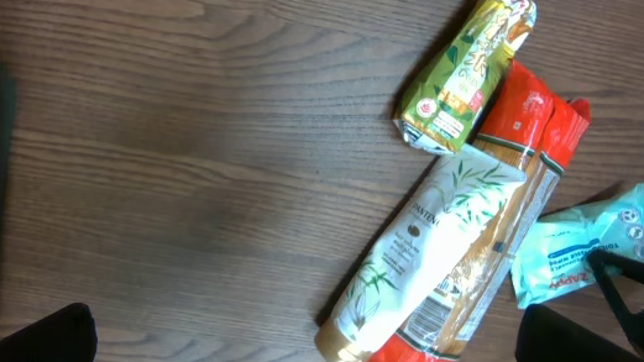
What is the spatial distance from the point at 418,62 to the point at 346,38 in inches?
2.54

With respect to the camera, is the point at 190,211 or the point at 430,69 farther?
the point at 190,211

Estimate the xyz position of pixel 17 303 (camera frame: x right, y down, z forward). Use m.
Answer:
(-0.265, 0.107, 0.332)

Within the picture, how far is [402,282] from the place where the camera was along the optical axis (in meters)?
0.33

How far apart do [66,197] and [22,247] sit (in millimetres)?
59

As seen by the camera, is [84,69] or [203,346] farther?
[203,346]

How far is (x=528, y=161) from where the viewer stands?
0.32 m

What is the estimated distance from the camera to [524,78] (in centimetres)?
32.3

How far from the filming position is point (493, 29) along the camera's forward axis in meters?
0.30

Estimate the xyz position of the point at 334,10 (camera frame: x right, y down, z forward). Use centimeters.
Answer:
(1.0, -14.1, 33.3)

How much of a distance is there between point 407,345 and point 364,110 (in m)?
0.20

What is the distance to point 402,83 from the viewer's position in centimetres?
34.8

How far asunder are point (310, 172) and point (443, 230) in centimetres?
11.7

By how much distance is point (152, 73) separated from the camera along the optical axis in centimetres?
32.0

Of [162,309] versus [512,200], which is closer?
[512,200]

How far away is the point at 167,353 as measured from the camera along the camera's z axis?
355 millimetres

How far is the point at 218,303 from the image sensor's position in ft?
1.16

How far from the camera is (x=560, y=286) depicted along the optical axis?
359 millimetres

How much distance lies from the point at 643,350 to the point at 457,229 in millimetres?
146

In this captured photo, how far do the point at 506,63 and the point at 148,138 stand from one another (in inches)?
11.76

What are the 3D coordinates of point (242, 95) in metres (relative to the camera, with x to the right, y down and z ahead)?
(-0.066, -0.071, 0.332)
